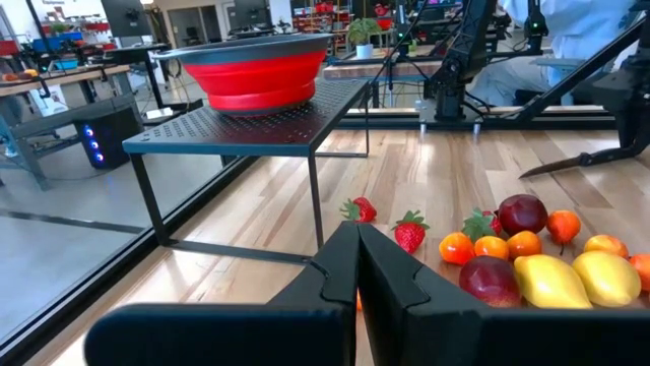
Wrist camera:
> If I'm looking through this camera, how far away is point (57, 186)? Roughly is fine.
279 cm, roughly.
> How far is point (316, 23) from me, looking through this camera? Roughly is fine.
About 395 cm from the camera.
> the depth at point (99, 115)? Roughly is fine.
310 cm.
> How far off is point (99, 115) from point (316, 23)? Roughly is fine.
Approximately 256 cm.
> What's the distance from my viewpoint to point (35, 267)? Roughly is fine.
About 179 cm from the camera.
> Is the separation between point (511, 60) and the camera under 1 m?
no
